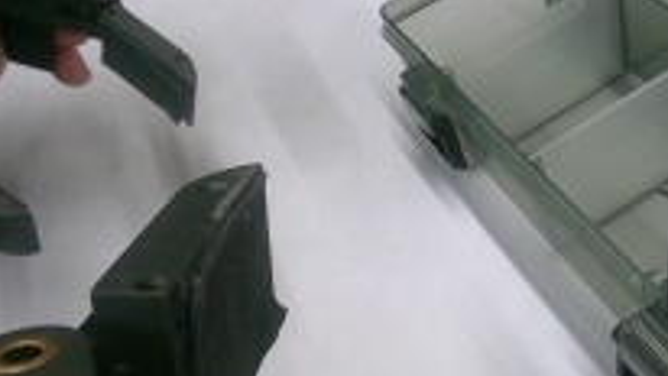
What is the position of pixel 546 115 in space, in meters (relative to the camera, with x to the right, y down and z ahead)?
(0.073, -0.025, 0.238)

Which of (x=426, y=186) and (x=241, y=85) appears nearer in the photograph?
(x=426, y=186)

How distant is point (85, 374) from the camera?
68 mm

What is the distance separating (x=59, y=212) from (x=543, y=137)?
0.208 m

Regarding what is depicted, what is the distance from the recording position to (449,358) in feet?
0.647

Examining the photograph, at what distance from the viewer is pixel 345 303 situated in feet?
0.741

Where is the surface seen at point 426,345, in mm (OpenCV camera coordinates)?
(27, 46, 203)

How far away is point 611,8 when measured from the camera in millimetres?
221

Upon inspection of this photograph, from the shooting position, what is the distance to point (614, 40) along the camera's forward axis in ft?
0.753

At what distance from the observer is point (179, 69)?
235 mm

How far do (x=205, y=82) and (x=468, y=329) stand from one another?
0.639 feet

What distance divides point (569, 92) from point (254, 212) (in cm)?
17.1

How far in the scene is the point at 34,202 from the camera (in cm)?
33.3

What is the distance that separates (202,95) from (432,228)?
0.151 meters

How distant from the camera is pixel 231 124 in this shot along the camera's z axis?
31.3 centimetres

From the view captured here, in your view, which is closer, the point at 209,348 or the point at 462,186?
the point at 209,348

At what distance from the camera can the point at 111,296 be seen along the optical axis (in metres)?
0.072

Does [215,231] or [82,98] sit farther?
[82,98]

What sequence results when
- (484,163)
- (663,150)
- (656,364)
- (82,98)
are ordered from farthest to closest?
(82,98) > (484,163) > (663,150) > (656,364)

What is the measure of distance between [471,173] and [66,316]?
0.525 feet

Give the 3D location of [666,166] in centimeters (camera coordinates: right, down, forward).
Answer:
(9.9, -0.6, 20.1)

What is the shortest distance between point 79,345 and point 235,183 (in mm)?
31

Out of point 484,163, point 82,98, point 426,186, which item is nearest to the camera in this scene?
point 484,163
